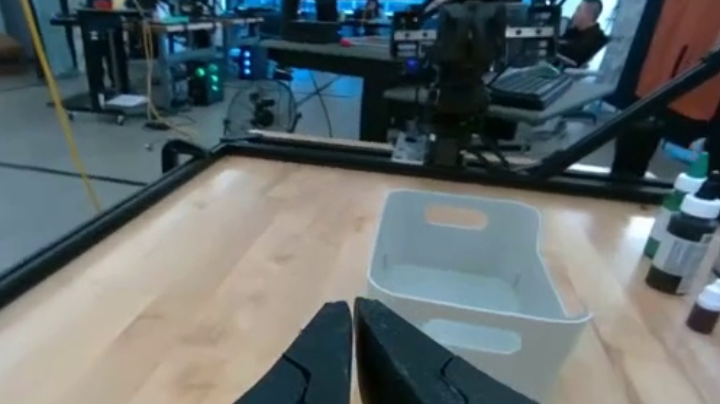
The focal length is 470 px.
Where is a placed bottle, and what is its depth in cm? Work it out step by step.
Position in the image: (680, 255)
Edges: (664, 291), (715, 173)
Apparent size = sqrt((715 - 664)^2 + (291 - 173)^2) = 129 px
Real size: about 12.0 cm
Depth = focal length * real size / apparent size = 470 * 12.0 / 129 = 43.7 cm
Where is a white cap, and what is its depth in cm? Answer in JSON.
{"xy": [712, 299], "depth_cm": 39.6}
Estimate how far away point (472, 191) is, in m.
0.699
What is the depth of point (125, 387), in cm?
32.3
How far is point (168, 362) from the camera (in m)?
0.347
